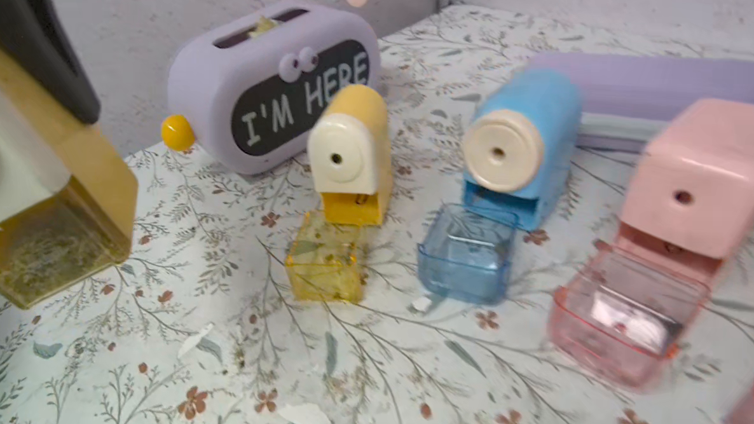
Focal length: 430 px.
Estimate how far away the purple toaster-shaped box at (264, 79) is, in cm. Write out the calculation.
True size ≈ 17.6 cm
Edges: (196, 139), (345, 10)
Apparent size = √((345 - 196)² + (139 - 10)²) = 197 px
Depth = focal length × true size / apparent size = 430 × 17.6 / 197 = 38.4 cm
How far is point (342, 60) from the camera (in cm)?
40.4
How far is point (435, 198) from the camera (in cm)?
34.8
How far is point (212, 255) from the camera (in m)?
0.349
